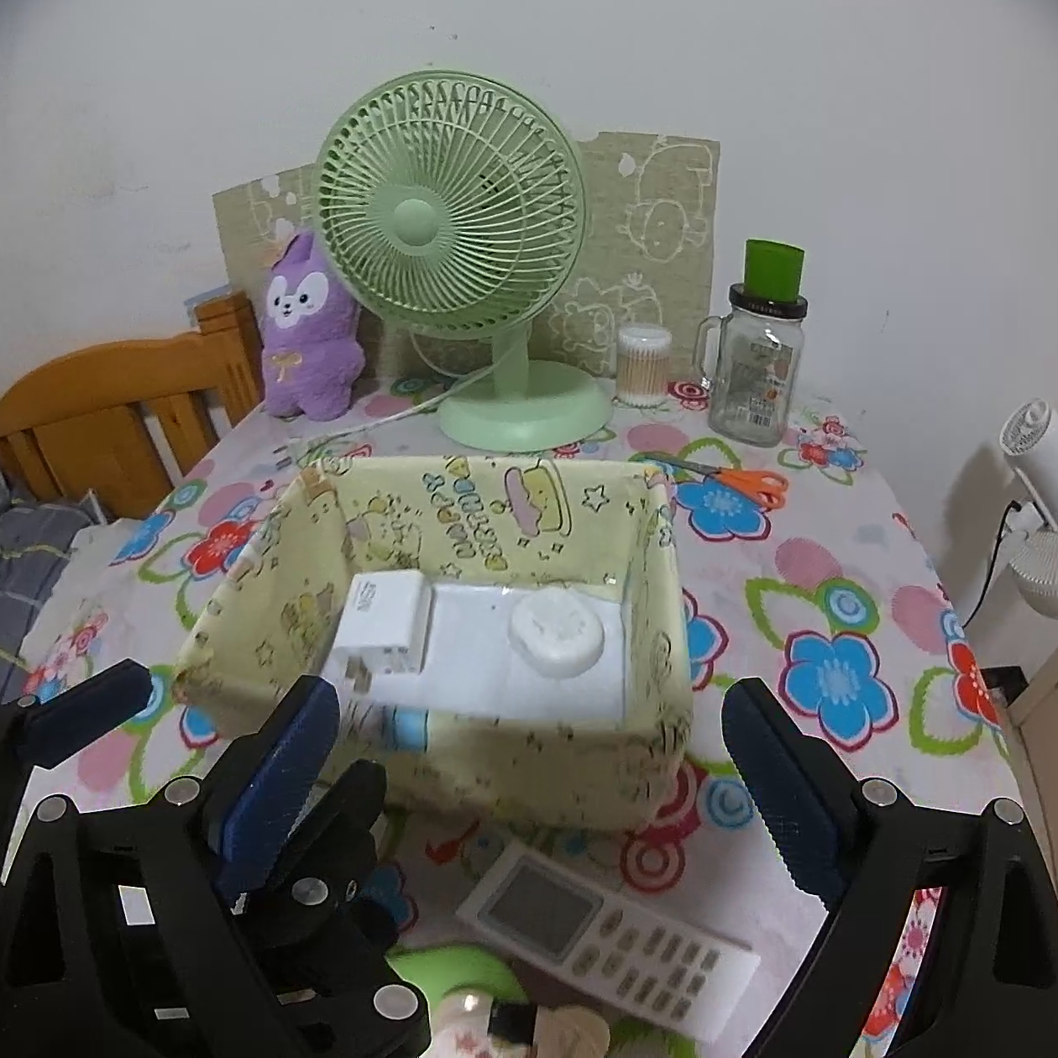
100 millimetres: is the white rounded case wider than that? No
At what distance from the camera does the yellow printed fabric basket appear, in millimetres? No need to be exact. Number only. 160
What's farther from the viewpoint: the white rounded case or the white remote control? white rounded case
